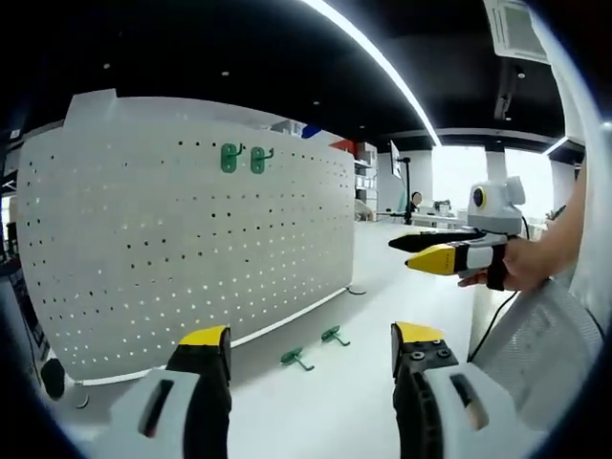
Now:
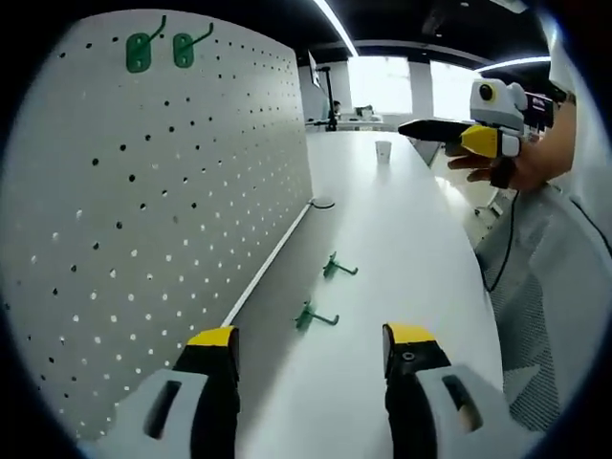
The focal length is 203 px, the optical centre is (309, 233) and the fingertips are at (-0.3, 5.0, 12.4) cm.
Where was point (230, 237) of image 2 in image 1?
[265, 290]
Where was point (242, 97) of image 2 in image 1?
[298, 197]
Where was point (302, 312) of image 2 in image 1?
[291, 354]
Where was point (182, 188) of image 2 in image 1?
[241, 249]
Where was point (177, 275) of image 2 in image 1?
[220, 295]
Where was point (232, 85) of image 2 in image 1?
[292, 188]
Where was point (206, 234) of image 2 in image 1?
[248, 281]
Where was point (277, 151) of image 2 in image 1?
[322, 241]
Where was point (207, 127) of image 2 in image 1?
[268, 216]
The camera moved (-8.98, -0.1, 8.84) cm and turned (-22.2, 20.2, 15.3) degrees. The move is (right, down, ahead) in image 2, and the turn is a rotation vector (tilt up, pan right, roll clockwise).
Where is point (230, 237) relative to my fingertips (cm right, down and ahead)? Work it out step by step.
In image 1: (265, 290)
Lens distortion: too large to triangulate
Estimated depth ≈ 23.1 cm
Right of the camera ≈ -9.4 cm
Down from the camera ≈ 0.5 cm
Offset = (right, down, depth) - fingertips = (-9.4, 0.5, 23.1) - (-0.3, 5.0, 12.4) = (-9.1, -4.5, 10.7) cm
Between the fingers? no
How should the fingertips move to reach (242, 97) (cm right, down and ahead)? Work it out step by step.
In image 1: (298, 197)
Lens distortion: too large to triangulate
Estimated depth ≈ 20.3 cm
Right of the camera ≈ -8.4 cm
Down from the camera ≈ -17.2 cm
Offset = (right, down, depth) - fingertips = (-8.4, -17.2, 20.3) - (-0.3, 5.0, 12.4) = (-8.1, -22.2, 7.9) cm
Between the fingers? no
